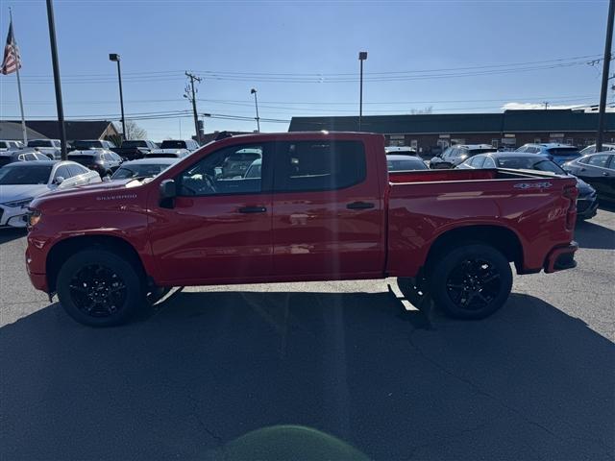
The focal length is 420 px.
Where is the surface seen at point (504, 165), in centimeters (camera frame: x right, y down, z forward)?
(486, -160, 1023)

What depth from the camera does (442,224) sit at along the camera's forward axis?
4.30 metres

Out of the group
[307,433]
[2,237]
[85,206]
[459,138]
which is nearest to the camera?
[307,433]

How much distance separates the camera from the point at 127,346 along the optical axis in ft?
13.3

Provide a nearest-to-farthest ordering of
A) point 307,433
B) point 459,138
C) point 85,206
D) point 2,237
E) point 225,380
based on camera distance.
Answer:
point 307,433 < point 225,380 < point 85,206 < point 2,237 < point 459,138

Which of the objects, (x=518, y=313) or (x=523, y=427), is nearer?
(x=523, y=427)

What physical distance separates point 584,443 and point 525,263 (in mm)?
2209

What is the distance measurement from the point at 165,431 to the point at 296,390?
986 millimetres

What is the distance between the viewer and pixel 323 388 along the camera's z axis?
327cm

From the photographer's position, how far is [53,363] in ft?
12.2

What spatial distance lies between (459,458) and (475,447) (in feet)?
0.54

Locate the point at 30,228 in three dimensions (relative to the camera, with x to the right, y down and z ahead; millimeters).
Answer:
(-2876, -25, 4309)

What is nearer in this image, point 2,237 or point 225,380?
point 225,380

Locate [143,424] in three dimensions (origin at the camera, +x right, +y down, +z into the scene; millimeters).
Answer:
(-1136, 1349, 2879)

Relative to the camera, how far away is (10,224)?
334 inches

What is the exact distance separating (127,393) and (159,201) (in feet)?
5.88

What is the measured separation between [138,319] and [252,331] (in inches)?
54.0

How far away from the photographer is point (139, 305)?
4.46 metres

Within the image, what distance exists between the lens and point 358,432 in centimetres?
277

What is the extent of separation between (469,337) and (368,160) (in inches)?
81.0

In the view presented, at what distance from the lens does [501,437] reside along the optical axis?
2721 millimetres

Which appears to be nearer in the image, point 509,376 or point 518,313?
point 509,376

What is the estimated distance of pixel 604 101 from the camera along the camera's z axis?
693 inches
